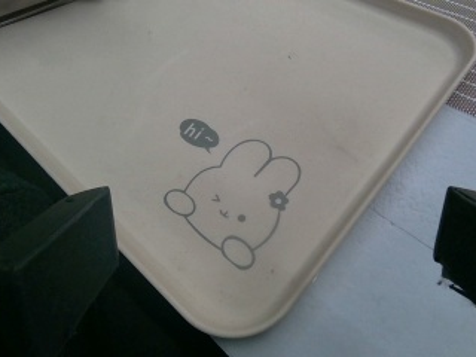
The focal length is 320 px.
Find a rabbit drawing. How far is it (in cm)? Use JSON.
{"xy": [231, 201], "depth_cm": 19.2}
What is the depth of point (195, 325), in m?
0.152
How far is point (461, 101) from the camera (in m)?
0.212
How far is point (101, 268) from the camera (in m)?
0.082
